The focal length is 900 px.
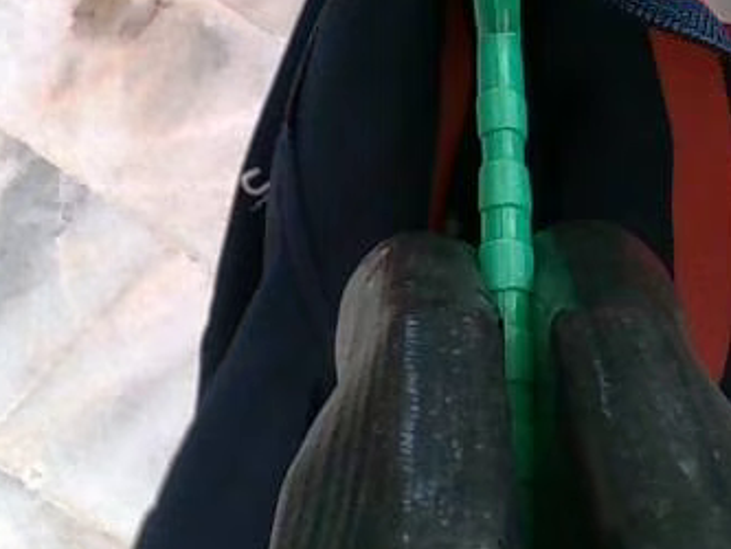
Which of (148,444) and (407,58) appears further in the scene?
(148,444)

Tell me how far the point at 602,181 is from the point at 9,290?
0.864 meters

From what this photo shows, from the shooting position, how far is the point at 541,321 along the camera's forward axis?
7.8 centimetres

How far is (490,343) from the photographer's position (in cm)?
7.1

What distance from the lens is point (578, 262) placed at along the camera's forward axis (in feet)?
0.270

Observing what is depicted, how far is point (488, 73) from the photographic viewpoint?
0.101m

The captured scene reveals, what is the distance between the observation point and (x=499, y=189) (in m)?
0.092

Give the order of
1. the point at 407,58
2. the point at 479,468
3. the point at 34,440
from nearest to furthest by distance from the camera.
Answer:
the point at 479,468 < the point at 407,58 < the point at 34,440

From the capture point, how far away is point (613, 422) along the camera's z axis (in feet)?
0.202

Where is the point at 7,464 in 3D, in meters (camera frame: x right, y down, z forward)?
(-0.317, 0.168, 0.822)

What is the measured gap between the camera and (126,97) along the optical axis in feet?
3.392

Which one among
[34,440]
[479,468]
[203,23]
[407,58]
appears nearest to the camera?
[479,468]

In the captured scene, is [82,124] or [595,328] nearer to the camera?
[595,328]

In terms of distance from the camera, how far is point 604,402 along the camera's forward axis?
6.3 cm

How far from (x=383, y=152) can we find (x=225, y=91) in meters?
0.960

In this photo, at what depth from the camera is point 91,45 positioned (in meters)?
1.061

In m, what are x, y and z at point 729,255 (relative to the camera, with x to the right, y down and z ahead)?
(0.055, -0.003, 0.129)

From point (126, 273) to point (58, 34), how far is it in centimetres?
33.3

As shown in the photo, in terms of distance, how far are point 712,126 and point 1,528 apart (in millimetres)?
809

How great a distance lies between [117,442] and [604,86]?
800 millimetres

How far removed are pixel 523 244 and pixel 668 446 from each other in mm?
32

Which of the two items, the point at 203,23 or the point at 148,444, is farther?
the point at 203,23

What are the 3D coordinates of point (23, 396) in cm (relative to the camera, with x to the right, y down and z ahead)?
(-31.7, 11.2, 85.4)
